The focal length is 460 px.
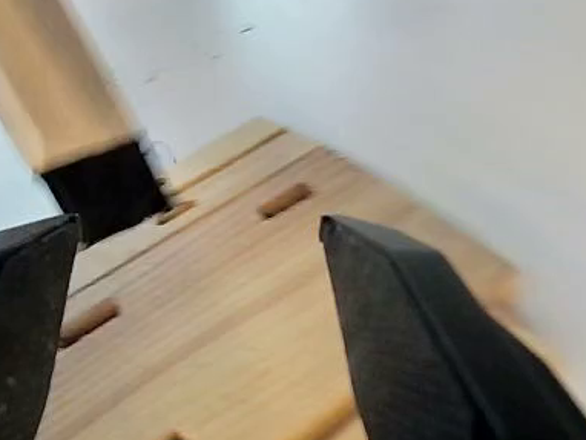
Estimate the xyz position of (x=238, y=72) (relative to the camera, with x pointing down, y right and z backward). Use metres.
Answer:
(-0.142, -0.053, -0.442)

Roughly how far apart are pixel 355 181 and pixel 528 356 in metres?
0.212

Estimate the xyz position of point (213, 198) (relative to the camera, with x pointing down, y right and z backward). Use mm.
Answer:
(-13, -50, -287)

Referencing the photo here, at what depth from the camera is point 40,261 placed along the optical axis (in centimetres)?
7.7

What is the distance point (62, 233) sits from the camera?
0.286ft

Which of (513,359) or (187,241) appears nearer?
(513,359)

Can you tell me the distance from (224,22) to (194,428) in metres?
0.461

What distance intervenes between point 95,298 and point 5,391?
195mm

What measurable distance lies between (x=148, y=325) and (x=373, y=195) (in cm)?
13.8

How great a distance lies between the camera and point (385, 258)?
0.076m

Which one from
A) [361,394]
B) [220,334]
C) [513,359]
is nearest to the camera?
[513,359]

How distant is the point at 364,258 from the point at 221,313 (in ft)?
0.499

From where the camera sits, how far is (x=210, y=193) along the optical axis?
290 millimetres

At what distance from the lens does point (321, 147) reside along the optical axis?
302mm

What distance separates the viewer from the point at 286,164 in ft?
0.974

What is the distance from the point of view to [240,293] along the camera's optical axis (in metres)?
0.231

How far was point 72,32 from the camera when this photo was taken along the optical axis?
0.462ft

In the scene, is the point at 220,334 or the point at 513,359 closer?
the point at 513,359

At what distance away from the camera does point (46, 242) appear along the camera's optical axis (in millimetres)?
80

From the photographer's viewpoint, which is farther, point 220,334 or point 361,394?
point 220,334

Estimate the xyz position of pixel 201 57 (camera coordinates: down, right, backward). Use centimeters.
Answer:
(-17.2, -9.6, -47.5)

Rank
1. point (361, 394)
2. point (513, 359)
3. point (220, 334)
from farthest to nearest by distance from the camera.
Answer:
point (220, 334) → point (361, 394) → point (513, 359)

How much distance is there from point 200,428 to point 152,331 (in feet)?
0.190
